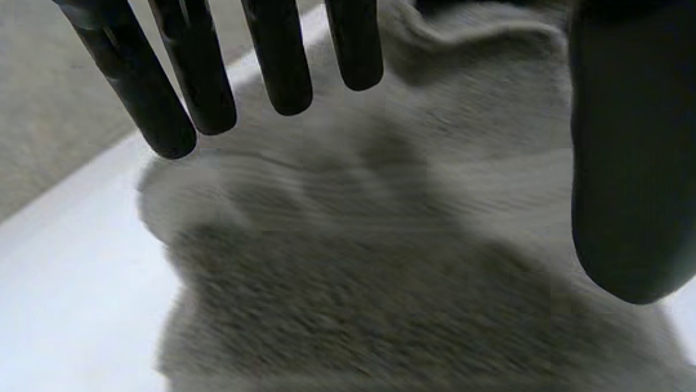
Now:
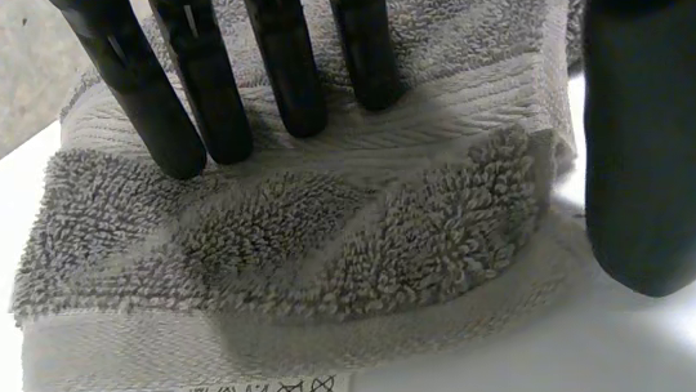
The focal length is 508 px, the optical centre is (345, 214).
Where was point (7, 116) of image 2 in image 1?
[55, 151]
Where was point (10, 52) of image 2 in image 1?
[61, 93]
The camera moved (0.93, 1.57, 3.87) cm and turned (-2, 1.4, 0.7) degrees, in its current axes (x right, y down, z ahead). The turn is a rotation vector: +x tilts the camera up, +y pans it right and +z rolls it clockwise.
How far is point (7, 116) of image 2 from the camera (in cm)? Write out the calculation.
In image 1: (55, 151)
Lens distortion: small
With the camera's turn undone = (55, 151) rotated by (2, -1.4, -0.7) degrees = (36, 136)
Parallax in x = 36 - 7 = 29 px
Pixels from centre = 36 - 345 = -309 px
Depth = (focal length · move right - pixels from centre · move ahead) / parallax = (508 · 0.93 - (-309) · 3.87) / 29 = (472.44 - (-1195.83)) / 29 = 1668.27 / 29 = 57.5 cm
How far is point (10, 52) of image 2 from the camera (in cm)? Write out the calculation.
In image 1: (61, 93)
Lens distortion: small
With the camera's turn undone = (61, 93) rotated by (2, -1.4, -0.7) degrees = (40, 76)
Parallax in x = 40 - 10 = 30 px
Pixels from centre = 40 - 345 = -305 px
Depth = (focal length · move right - pixels from centre · move ahead) / parallax = (508 · 0.93 - (-305) · 3.87) / 30 = (472.44 - (-1180.35)) / 30 = 1652.79 / 30 = 55.1 cm
